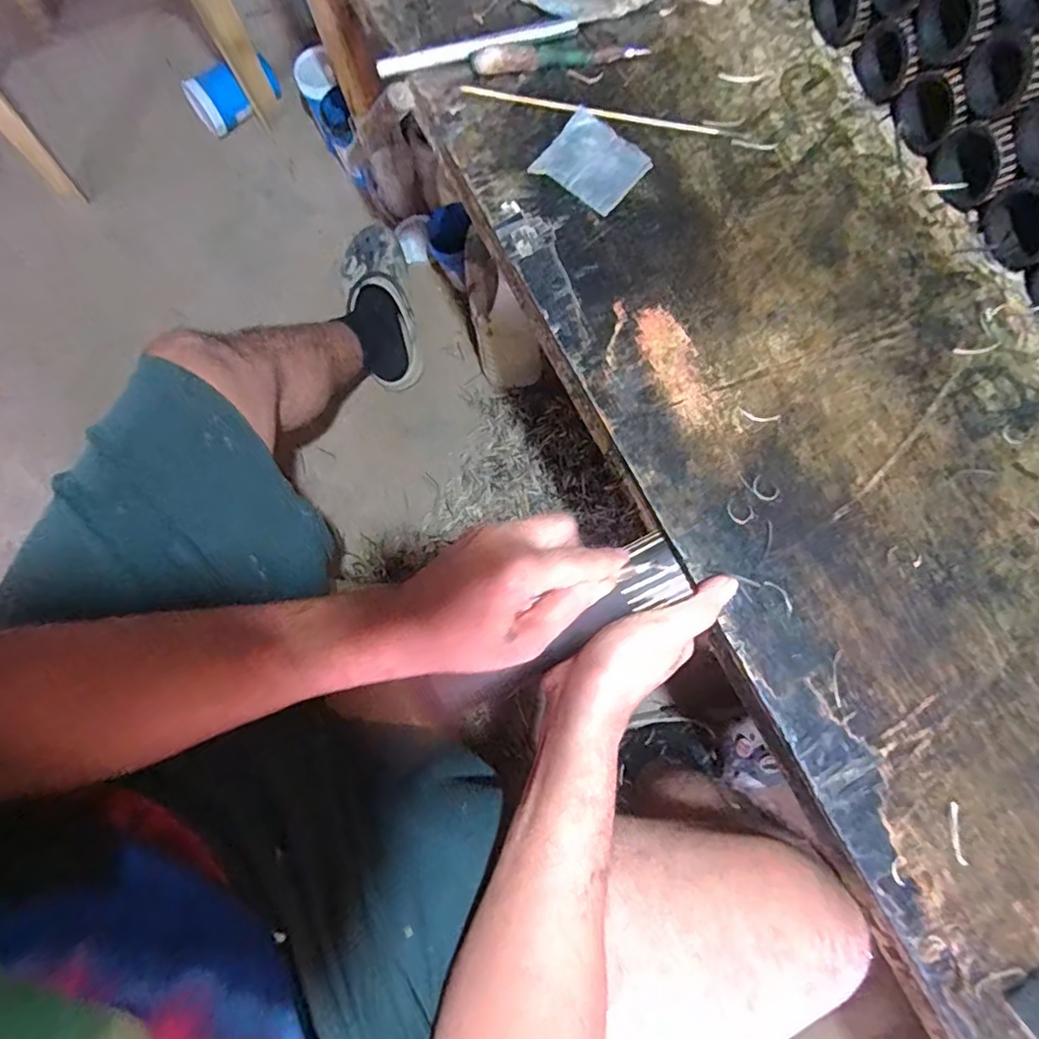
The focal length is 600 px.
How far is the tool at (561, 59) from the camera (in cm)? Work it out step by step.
Edge pixels: (468, 63), (648, 48)
Physical size parallel to the image plane ≈ 14.1 cm
Apparent size = sqrt((648 - 468)^2 + (63 - 48)^2) = 181 px
Distance = focal length * physical size / apparent size = 600 * 14.1 / 181 = 46.7 cm
